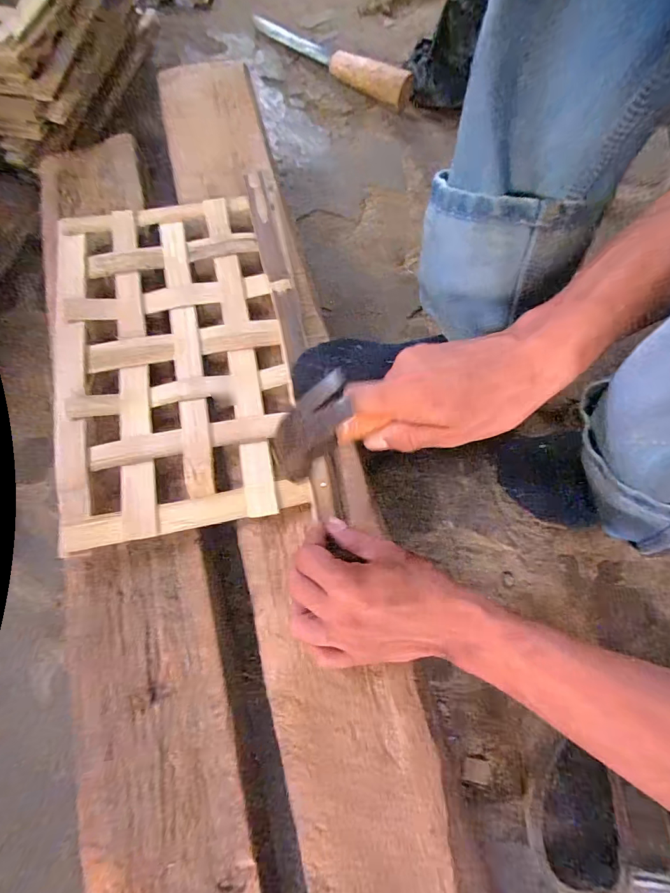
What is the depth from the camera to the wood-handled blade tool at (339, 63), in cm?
62.8
